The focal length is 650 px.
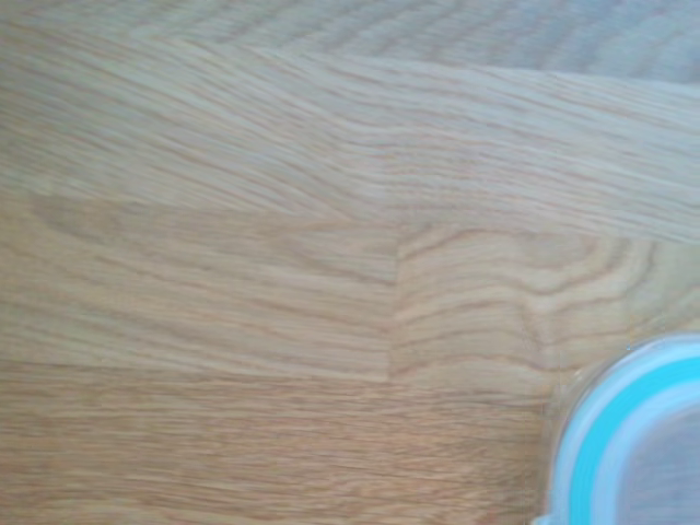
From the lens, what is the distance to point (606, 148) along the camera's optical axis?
8.23 inches

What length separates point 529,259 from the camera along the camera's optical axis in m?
0.21

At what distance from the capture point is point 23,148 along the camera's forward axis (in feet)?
0.66

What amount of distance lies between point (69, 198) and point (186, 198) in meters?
0.04

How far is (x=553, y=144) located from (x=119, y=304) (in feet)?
0.47

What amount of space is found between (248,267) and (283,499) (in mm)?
72

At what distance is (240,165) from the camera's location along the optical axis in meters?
0.20

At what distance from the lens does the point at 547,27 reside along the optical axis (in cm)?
20.9

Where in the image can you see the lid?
[623, 432]

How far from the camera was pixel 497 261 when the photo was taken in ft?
0.68

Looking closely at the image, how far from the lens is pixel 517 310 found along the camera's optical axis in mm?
207

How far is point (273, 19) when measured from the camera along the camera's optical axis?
204mm

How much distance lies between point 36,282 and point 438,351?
4.89 inches

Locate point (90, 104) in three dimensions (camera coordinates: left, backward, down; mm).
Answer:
(82, -201, -49)

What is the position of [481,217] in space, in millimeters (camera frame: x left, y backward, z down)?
(-39, -207, -16)
